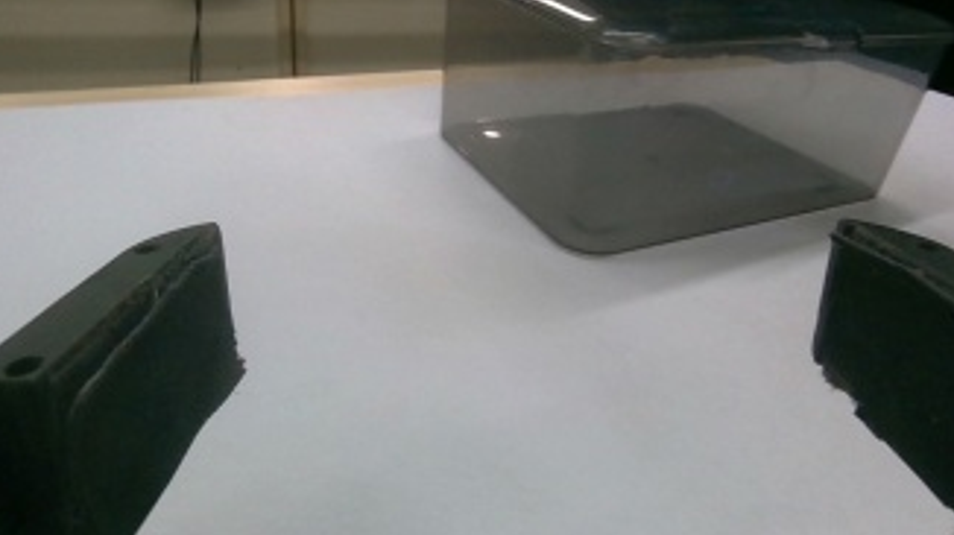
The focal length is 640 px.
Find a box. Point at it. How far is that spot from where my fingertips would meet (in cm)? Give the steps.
Where the fingertips would meet: at (514, 250), depth ≈ 11.4 cm
Box: at (674, 112), depth ≈ 26.2 cm
Ahead = object depth - fingertip depth = 26.2 - 11.4 = 14.8 cm
Right of the fingertips ≈ 7.9 cm
Down from the fingertips ≈ -4.7 cm
Total distance = √(ahead² + right² + down²) = √(14.8² + 7.9² + (-4.7)²) = 17.4 cm
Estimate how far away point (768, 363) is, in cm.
23.4
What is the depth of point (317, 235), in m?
0.28
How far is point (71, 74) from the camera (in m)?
1.32
